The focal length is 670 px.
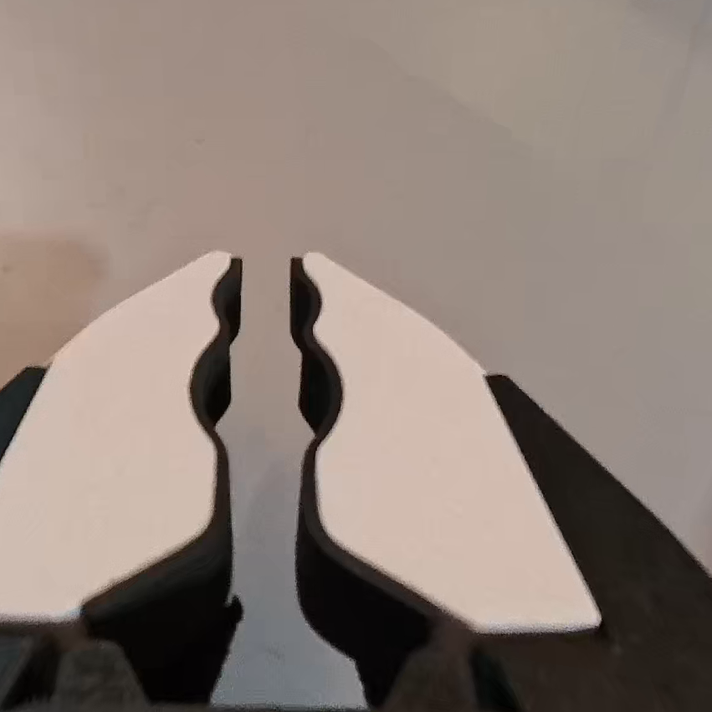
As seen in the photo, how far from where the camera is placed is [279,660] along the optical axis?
0.154 metres

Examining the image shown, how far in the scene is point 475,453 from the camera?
8.7cm

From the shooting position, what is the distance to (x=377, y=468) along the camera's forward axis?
0.083 m

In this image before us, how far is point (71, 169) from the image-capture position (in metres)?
0.188

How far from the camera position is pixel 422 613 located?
0.070 m
